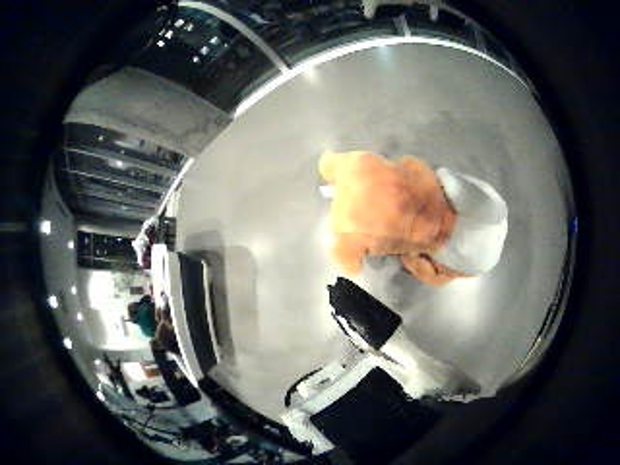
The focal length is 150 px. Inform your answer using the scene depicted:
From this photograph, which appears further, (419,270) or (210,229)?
(210,229)

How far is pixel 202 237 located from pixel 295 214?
0.33 meters

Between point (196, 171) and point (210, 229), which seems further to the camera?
point (196, 171)

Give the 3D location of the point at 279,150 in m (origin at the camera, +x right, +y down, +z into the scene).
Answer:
(-0.054, -0.154, 0.260)

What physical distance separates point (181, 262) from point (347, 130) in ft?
1.32

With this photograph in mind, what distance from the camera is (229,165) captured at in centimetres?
34.5

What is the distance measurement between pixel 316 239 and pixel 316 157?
0.423ft

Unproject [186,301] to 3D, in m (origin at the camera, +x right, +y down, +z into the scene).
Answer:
(-0.261, 0.156, 0.237)

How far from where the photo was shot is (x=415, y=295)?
13.6 cm

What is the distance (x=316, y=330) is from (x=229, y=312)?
0.22 m

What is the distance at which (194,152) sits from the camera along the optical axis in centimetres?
107.4

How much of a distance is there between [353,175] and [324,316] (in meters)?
0.18

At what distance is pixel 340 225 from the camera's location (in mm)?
111

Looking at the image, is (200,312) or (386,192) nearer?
(386,192)

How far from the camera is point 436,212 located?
78 millimetres

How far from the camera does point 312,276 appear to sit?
201 mm

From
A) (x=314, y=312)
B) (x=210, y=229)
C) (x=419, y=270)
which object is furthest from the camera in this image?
(x=210, y=229)

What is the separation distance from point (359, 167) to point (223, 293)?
1.213ft

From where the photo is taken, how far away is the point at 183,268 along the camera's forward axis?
0.804 ft

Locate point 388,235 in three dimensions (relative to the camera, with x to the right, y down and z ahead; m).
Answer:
(0.056, 0.004, 0.093)

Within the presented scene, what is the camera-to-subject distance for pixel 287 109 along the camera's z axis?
0.884 feet

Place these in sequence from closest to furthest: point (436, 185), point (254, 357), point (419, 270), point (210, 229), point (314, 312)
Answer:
point (436, 185)
point (419, 270)
point (314, 312)
point (254, 357)
point (210, 229)

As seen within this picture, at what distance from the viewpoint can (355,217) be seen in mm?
103
